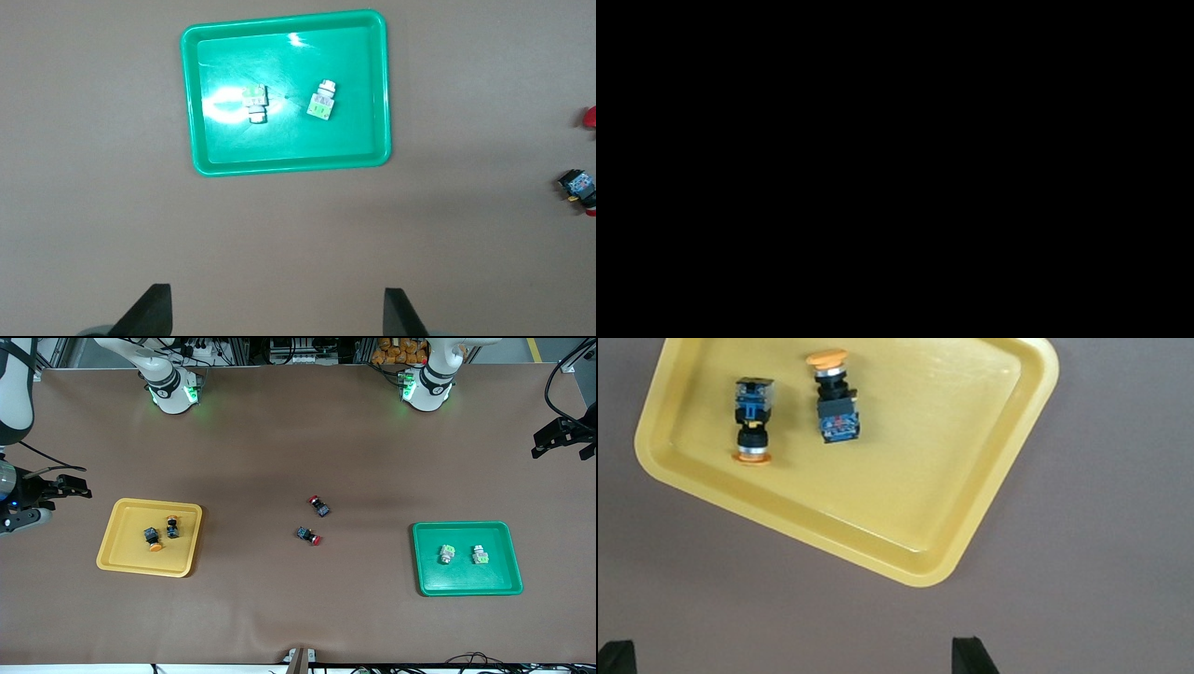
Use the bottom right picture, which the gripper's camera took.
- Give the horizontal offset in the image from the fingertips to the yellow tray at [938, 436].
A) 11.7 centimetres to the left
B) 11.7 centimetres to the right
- B
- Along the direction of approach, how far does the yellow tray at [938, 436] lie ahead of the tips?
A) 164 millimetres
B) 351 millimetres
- B
